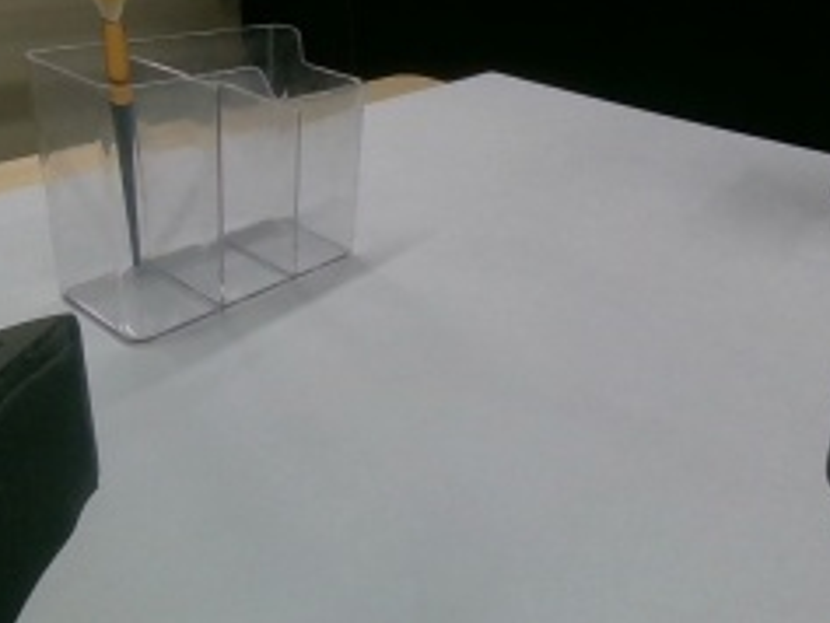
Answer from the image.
Is the organizer at (201, 176) too wide for fingers limited to a 20 cm opening? True or false? -> False
Does the organizer at (201, 176) need moving right or left to be centred horizontally in the frame? -> Right
